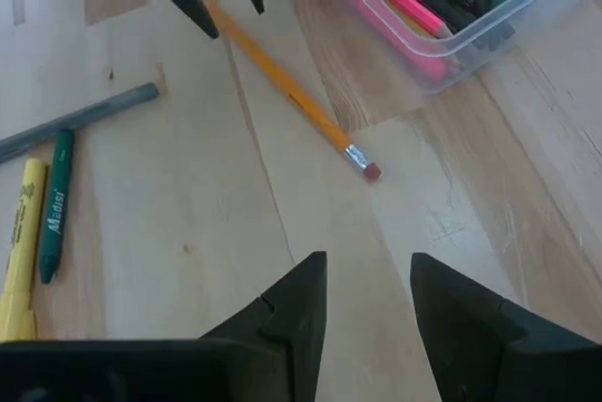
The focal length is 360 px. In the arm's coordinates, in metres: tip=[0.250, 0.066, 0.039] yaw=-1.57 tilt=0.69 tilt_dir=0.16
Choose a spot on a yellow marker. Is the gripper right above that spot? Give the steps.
Yellow marker: at (18, 251)
Where the gripper would land: (377, 285)
Offset right in the picture: about -0.180 m
Offset up in the picture: about 0.018 m
Picture right, in the arm's axes = (cos(yaw), sin(yaw)) = (cos(-1.57), sin(-1.57)) = (0.001, -1.000)
Picture up, in the arm's axes = (-sin(yaw), cos(yaw)) = (1.000, 0.001)
Move = offset right * picture right + offset up * picture up = -0.180 * (0.001, -1.000) + 0.018 * (1.000, 0.001) = (0.018, 0.180) m
Target = tip + move = (0.250, 0.066) + (0.018, 0.180) = (0.268, 0.246) m
Length of the move = sqrt(0.018^2 + 0.180^2) = 0.181 m
Lined up (within 0.02 m)? 0.181 >= 0.02, so no
